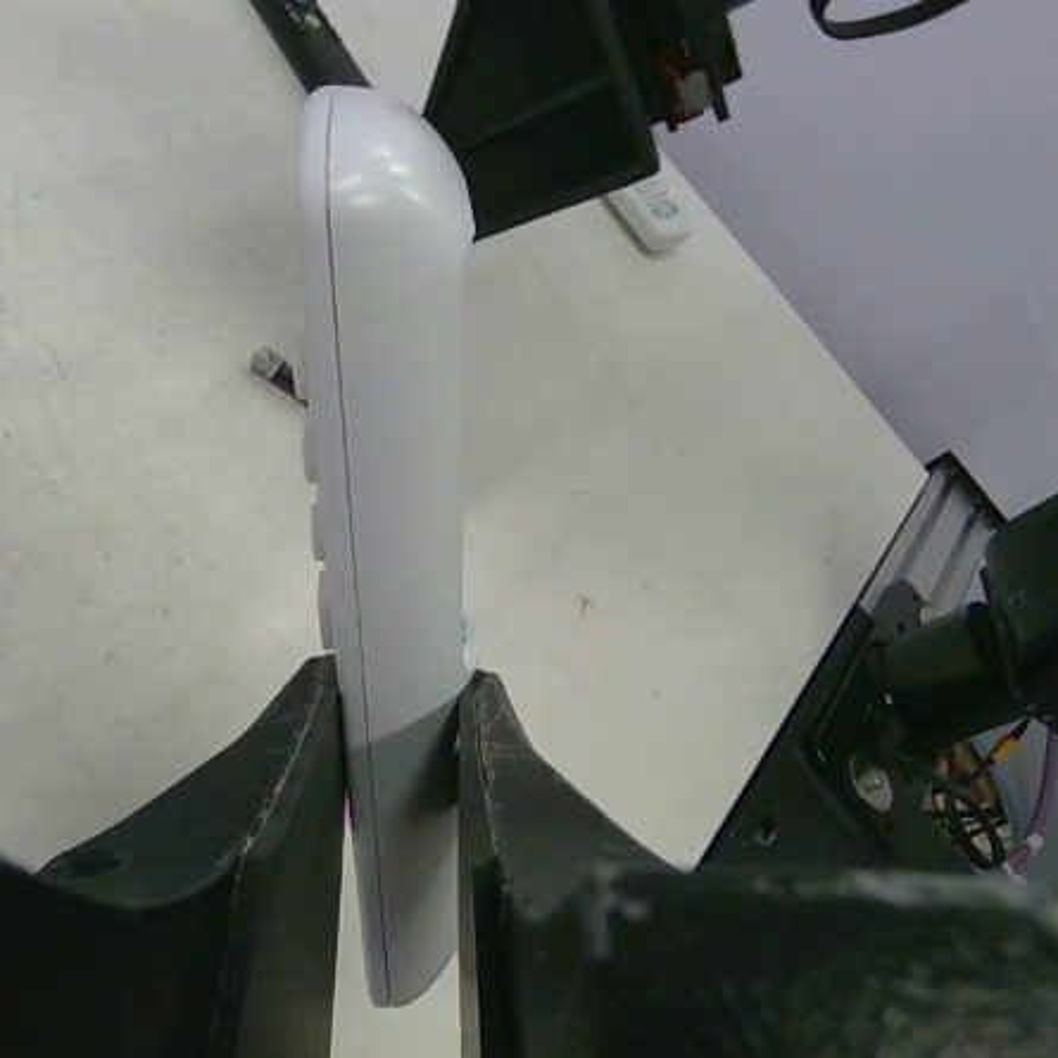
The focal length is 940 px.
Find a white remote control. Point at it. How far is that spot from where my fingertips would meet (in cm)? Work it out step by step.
Where the fingertips would meet: at (400, 689), depth ≈ 14.9 cm
White remote control: at (386, 224), depth ≈ 9.6 cm
Forward = object depth - fingertip depth = 9.6 - 14.9 = -5.3 cm
Right of the fingertips ≈ 0.0 cm
Down from the fingertips ≈ -5.4 cm
Total distance = √(forward² + right² + down²) = √((-5.3)² + 0.0² + (-5.4)²) = 7.6 cm
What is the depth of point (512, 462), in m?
0.424
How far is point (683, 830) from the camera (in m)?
0.374
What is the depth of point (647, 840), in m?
0.361
